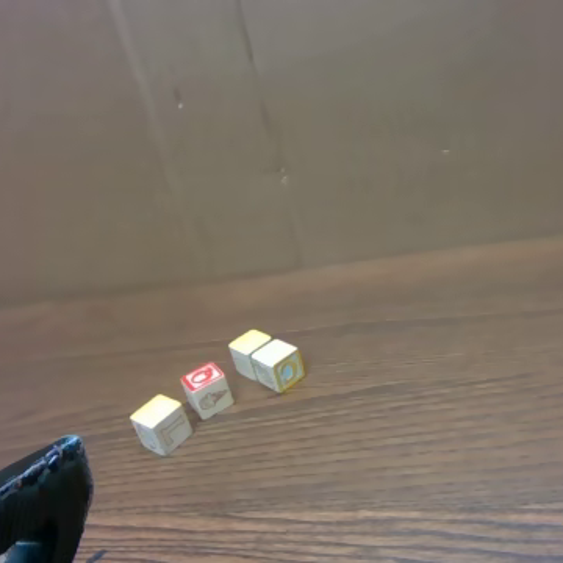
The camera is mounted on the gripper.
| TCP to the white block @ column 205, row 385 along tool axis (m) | 0.265 |
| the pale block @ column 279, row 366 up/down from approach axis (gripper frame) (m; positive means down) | 0.169 |
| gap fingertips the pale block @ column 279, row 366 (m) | 0.331 |
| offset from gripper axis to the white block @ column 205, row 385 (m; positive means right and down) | [-0.104, 0.177] |
